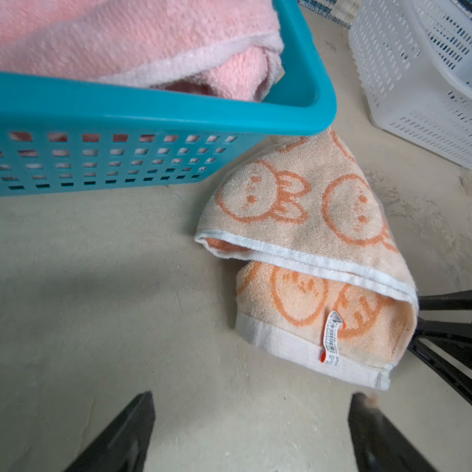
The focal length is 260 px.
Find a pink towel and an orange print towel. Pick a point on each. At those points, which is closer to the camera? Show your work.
Pink towel: at (205, 46), depth ≈ 9.9 cm
Orange print towel: at (294, 215), depth ≈ 18.0 cm
Compare the depths: 9.9 < 18.0
Answer: pink towel
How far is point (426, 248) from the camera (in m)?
0.33
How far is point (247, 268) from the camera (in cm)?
17.1
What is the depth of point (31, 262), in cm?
14.1
